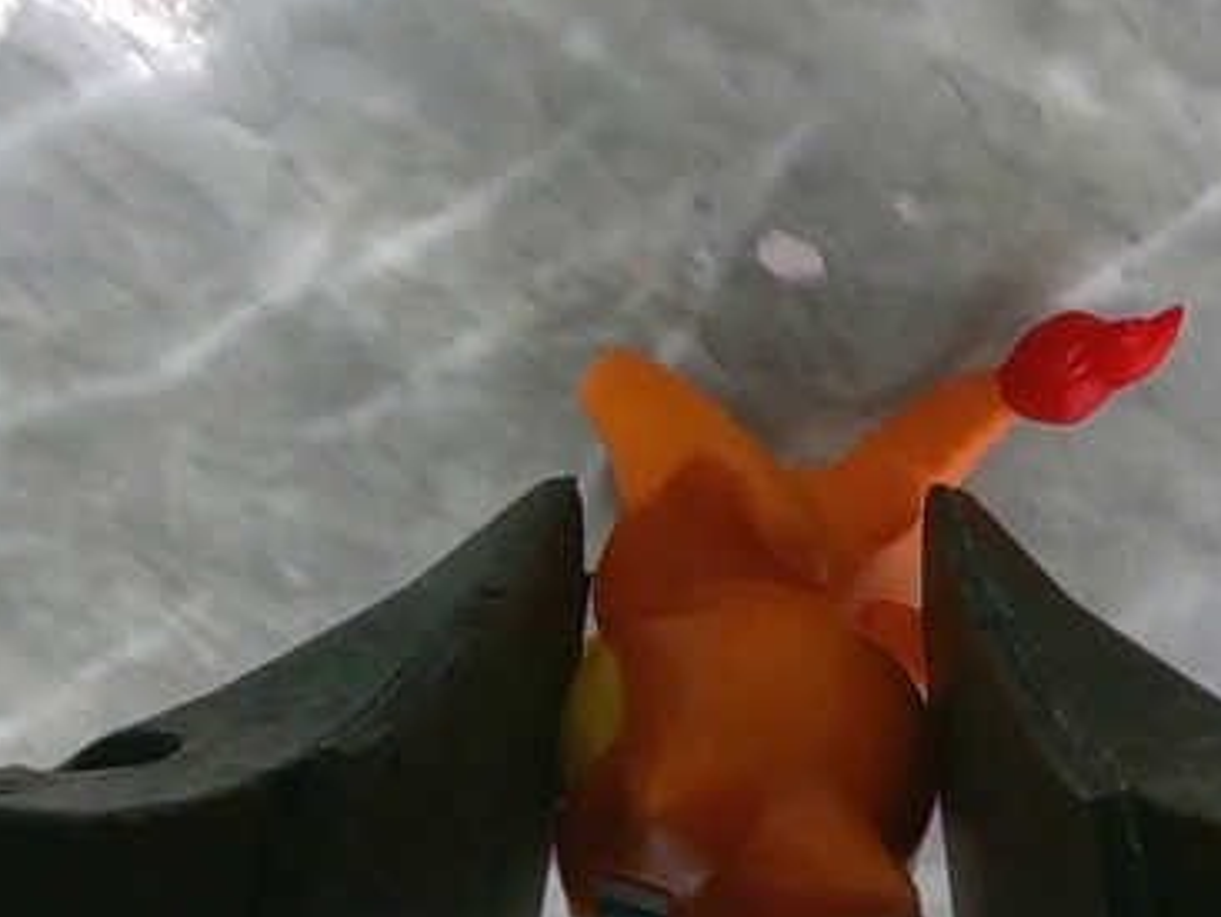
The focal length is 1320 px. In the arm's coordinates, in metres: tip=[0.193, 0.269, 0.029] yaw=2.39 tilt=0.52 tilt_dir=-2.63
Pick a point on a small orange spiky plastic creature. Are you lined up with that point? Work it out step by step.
Small orange spiky plastic creature: pixel (748, 765)
Where the gripper would land: (751, 519)
Error right in the image: about -0.005 m
Error up in the image: about -0.005 m
Image right, in the arm's axes = (cos(yaw), sin(yaw)) = (cos(2.39), sin(2.39)) = (-0.731, 0.683)
Image up, in the arm's axes = (-sin(yaw), cos(yaw)) = (-0.683, -0.731)
Move = error right * image right + error up * image up = -0.005 * (-0.731, 0.683) + (-0.005) * (-0.683, -0.731) = (0.007, 0.000) m
New position = tip + move = (0.193, 0.269) + (0.007, 0.000) = (0.200, 0.269) m
Length of the move = sqrt(0.007^2 + 0.000^2) = 0.007 m
Lined up (within 0.02 m)? 0.007 < 0.02, so yes
